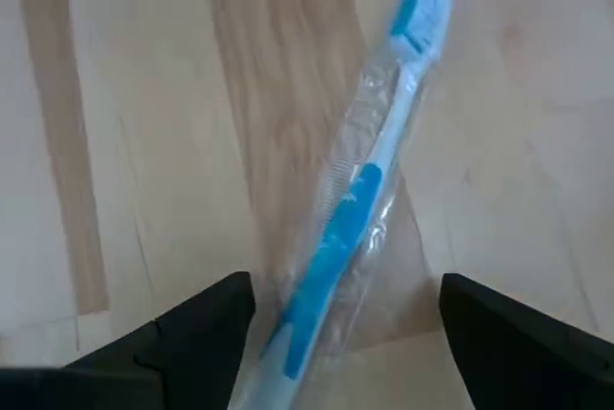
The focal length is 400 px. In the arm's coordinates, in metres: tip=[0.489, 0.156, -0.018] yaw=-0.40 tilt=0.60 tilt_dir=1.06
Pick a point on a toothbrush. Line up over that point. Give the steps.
Toothbrush: at (418, 32)
Spot straight below the gripper: (347, 288)
Error right in the picture: about 0.018 m
Error up in the picture: about 0.070 m
Picture right, in the arm's axes = (cos(yaw), sin(yaw)) = (cos(-0.40), sin(-0.40)) = (0.921, -0.389)
Picture up, in the arm's axes = (-sin(yaw), cos(yaw)) = (0.389, 0.921)
Move = error right * picture right + error up * picture up = 0.018 * (0.921, -0.389) + 0.070 * (0.389, 0.921) = (0.044, 0.057) m
Goal = tip + move = (0.489, 0.156) + (0.044, 0.057) = (0.533, 0.213) m
Distance to move = sqrt(0.044^2 + 0.057^2) = 0.072 m
Lined up already (within 0.02 m)? 0.072 >= 0.02, so no
